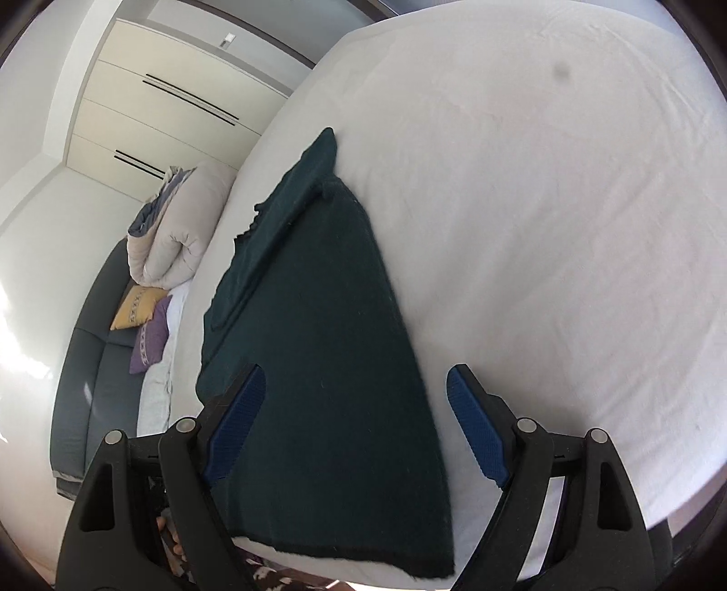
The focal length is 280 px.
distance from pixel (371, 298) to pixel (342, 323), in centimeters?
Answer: 3.5
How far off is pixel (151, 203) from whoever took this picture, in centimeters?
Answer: 121.2
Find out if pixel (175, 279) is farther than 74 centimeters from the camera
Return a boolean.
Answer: True
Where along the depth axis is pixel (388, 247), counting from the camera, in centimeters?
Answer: 21.6
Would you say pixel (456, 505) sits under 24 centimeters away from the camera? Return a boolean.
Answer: True
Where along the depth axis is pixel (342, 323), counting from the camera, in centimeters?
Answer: 22.7
